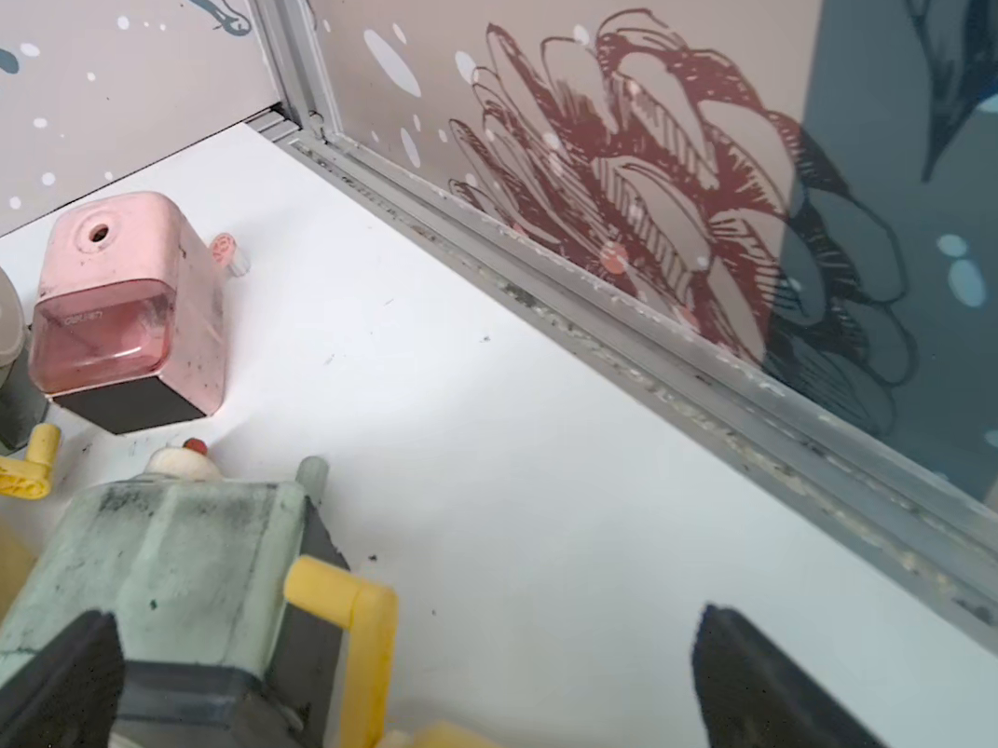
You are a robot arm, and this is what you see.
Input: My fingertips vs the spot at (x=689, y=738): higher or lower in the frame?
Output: higher
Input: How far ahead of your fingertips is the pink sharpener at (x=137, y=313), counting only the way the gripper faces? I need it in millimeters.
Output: 151 millimeters
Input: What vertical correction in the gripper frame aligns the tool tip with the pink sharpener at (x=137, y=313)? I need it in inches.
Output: down: 1.2 inches
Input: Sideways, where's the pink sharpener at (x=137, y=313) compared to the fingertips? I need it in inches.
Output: left: 4.2 inches
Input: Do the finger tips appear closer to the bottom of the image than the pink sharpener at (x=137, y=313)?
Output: yes
